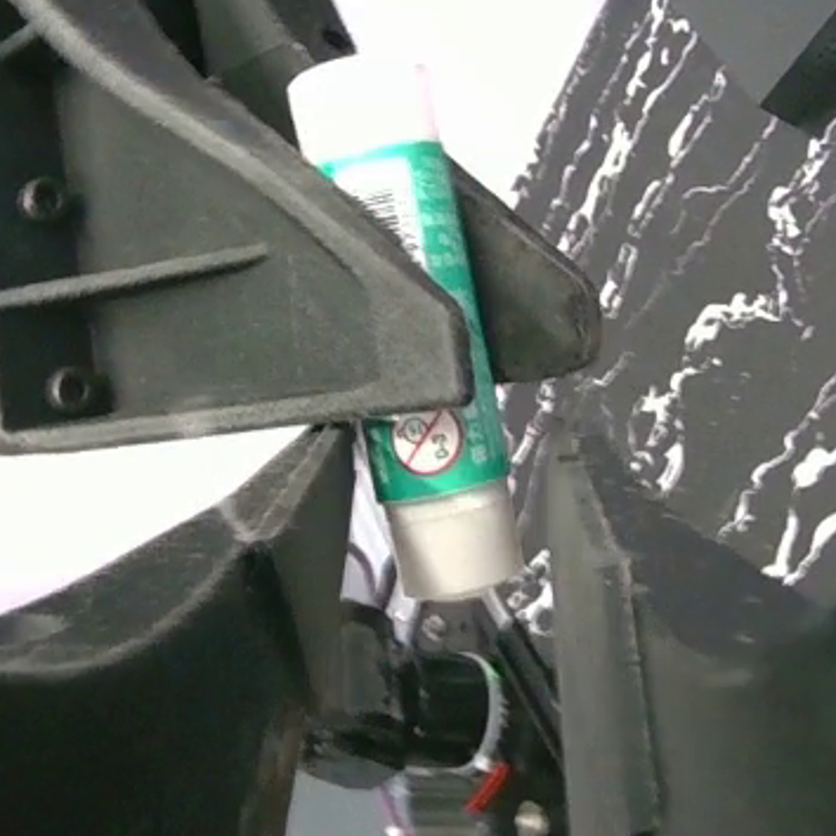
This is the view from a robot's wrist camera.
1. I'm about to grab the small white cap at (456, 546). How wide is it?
1.7 cm
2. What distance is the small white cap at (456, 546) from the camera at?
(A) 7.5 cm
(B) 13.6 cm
B
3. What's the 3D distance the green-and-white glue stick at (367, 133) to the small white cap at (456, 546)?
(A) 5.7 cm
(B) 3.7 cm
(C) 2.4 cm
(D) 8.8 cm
A
